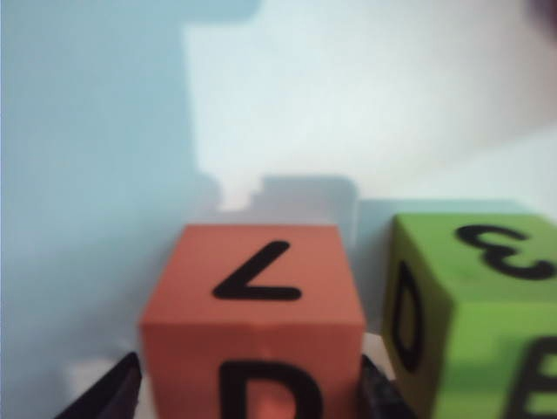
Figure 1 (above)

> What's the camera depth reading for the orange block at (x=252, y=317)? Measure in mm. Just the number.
84
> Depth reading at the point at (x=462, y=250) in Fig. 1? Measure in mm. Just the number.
108
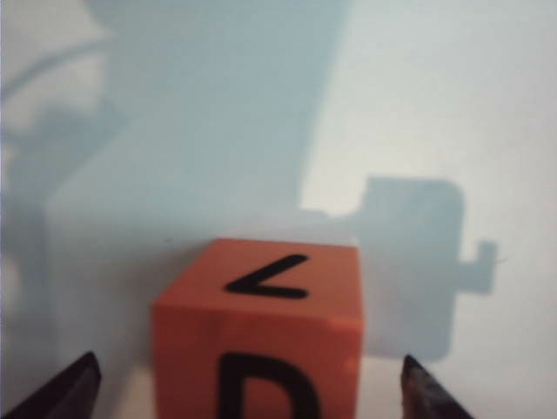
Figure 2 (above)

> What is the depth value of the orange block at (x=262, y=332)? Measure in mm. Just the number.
90
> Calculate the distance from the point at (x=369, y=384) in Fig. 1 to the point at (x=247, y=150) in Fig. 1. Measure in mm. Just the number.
72
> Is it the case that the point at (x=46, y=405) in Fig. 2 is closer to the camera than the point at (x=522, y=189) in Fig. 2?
yes
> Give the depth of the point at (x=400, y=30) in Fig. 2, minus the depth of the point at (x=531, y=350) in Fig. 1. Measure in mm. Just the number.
27
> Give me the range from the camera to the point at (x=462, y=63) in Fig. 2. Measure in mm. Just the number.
119
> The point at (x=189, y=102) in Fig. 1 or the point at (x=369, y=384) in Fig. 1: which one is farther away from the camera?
point at (x=189, y=102) in Fig. 1
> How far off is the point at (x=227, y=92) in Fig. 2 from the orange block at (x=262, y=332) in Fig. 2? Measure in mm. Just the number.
79
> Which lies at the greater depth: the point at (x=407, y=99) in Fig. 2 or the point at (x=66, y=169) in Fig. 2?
point at (x=66, y=169) in Fig. 2
